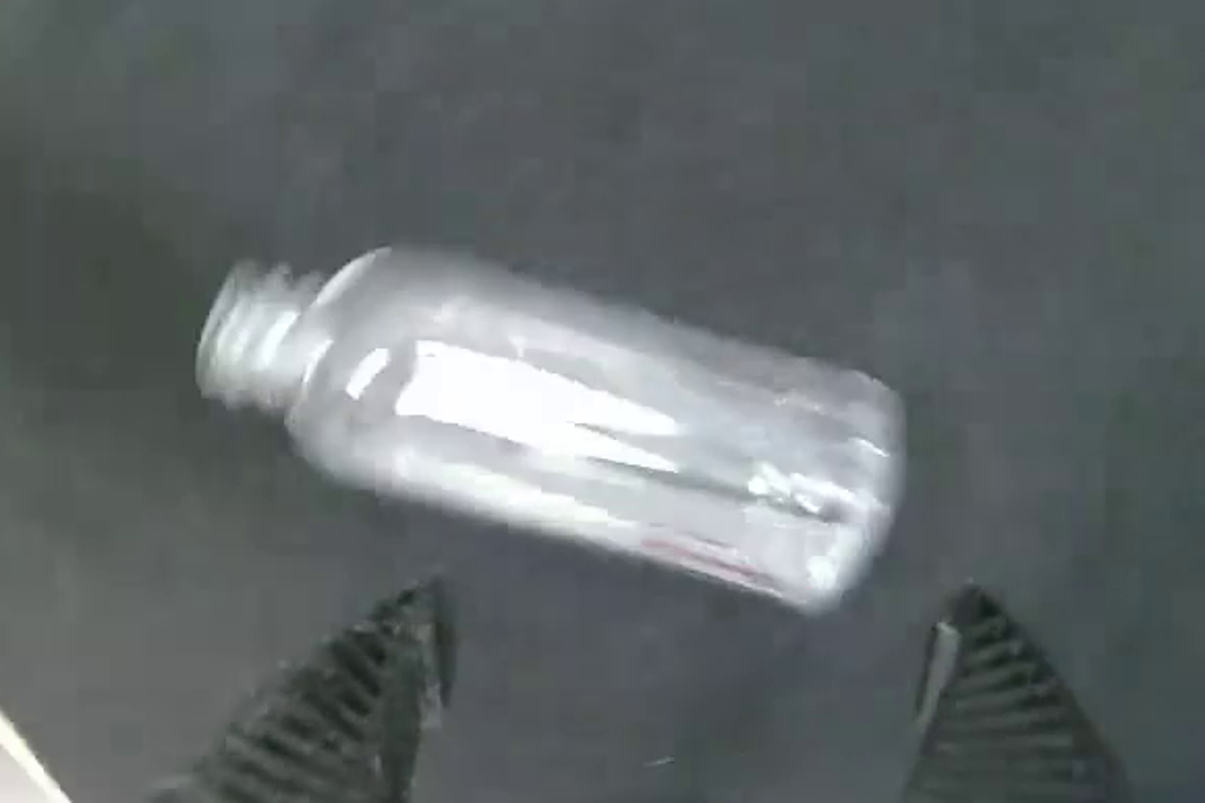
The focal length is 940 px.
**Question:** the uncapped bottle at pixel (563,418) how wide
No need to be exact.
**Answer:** 5 cm

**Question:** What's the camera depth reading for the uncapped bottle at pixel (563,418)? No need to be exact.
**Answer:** 18 cm

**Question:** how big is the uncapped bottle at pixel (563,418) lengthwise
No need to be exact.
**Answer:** 14 cm

